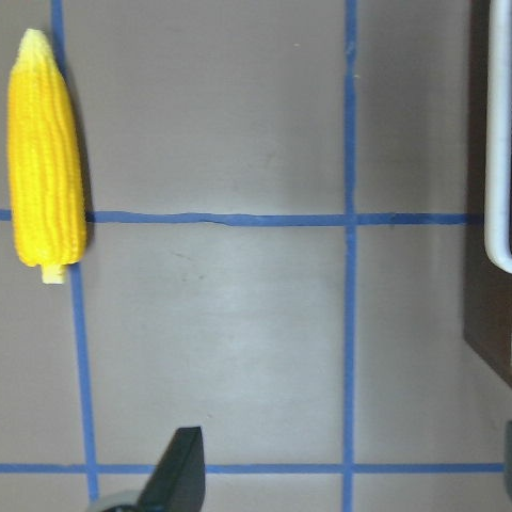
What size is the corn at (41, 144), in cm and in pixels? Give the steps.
Actual size ~ 18.9 cm
Edges: (31, 29), (54, 283)
Apparent size = sqrt((54 - 31)**2 + (283 - 29)**2) = 255 px
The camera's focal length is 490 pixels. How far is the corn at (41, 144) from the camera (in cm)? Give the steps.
Distance = focal length * actual size / apparent size = 490 * 18.9 / 255 = 36.3 cm
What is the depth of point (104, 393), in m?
0.433
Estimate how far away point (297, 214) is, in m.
0.407
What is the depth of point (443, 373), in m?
0.436
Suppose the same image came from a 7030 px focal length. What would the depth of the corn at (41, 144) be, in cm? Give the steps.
Distance = focal length * actual size / apparent size = 7030 * 18.9 / 255 = 521.0 cm
